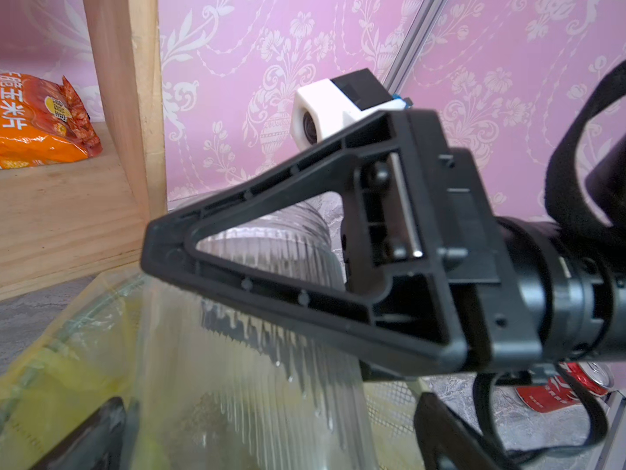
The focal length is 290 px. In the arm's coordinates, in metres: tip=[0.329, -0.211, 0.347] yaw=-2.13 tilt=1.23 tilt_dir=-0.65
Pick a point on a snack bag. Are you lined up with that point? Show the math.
Snack bag: at (5, 121)
Going straight down, the gripper lands at: (225, 469)
Error right in the picture ≈ -0.225 m
Error up in the picture ≈ 0.222 m
Picture right, in the arm's axes = (cos(yaw), sin(yaw)) = (cos(-2.13), sin(-2.13)) = (-0.531, -0.848)
Picture up, in the arm's axes = (-sin(yaw), cos(yaw)) = (0.848, -0.531)
Move = error right · picture right + error up · picture up = -0.225 · (-0.531, -0.848) + 0.222 · (0.848, -0.531) = (0.308, 0.073) m
New position = tip + move = (0.329, -0.211) + (0.308, 0.073) = (0.637, -0.138) m
Distance to move = √(0.308² + 0.073²) = 0.317 m
Lined up (within 0.02 m)? 0.317 ≥ 0.02, so no
